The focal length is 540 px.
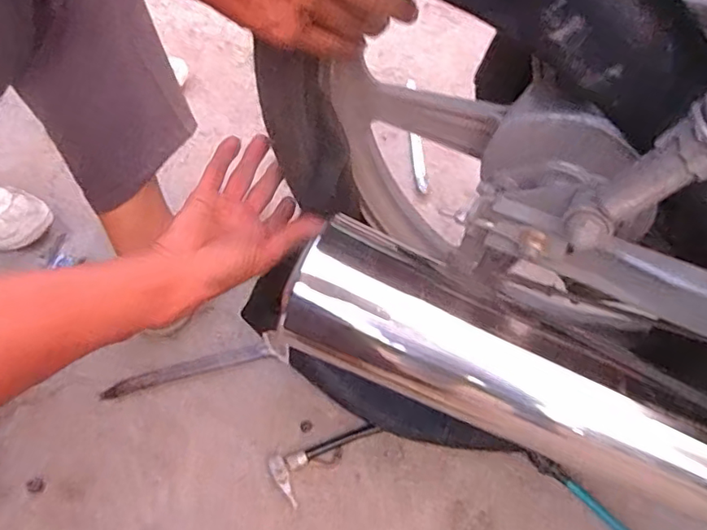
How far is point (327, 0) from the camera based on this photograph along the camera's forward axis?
36.4 centimetres

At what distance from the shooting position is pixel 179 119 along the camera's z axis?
0.64m

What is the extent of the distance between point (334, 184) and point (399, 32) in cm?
14.6

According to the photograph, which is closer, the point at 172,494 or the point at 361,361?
the point at 361,361

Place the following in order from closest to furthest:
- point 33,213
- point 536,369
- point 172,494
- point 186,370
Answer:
point 536,369 → point 172,494 → point 186,370 → point 33,213

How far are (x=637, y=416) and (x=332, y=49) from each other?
323mm

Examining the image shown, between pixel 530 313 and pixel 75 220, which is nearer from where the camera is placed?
pixel 530 313

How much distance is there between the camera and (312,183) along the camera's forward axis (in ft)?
1.75

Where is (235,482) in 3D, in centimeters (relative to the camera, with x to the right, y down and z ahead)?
(-12.7, 23.5, 59.3)

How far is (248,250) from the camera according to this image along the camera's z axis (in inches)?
18.36

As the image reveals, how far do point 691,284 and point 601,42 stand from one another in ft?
0.50

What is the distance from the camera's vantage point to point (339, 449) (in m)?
0.61

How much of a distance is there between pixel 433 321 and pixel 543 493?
362 millimetres

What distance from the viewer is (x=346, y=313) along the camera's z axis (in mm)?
322

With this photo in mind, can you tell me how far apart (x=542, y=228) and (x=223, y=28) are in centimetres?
101.5

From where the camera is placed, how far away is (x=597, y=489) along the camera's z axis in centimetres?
56.0

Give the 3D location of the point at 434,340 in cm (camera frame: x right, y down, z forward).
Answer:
(4.7, 4.4, 31.9)

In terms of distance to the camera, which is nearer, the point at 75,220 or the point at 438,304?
the point at 438,304

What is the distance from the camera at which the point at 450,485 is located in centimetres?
58.2

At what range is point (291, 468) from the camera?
59.1 centimetres

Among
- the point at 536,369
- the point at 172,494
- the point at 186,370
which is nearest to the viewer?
the point at 536,369

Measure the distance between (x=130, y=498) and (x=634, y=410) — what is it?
1.679 feet

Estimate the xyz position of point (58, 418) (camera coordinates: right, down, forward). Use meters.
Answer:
(-0.340, 0.177, 0.638)
